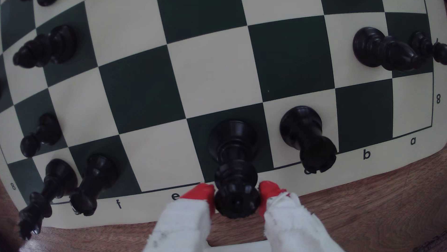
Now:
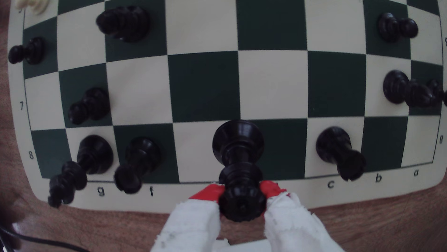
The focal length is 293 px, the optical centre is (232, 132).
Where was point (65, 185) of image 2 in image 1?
[30, 217]
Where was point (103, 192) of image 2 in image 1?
hidden
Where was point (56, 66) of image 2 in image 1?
[11, 100]
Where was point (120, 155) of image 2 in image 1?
[81, 175]
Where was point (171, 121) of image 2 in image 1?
[117, 133]
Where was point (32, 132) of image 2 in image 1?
[8, 165]
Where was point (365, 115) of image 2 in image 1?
[336, 87]
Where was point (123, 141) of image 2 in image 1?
[80, 161]
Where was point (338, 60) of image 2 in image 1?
[288, 28]
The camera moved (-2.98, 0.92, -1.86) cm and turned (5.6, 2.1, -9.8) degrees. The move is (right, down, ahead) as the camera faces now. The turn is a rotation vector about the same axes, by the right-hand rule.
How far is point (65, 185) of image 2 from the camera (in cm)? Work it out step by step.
Same point in image 1: (30, 217)
Lens distortion: too large to triangulate
Depth: about 11.1 cm
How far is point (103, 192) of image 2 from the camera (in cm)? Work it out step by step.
Same point in image 1: hidden, so can't triangulate
Depth: about 16.4 cm
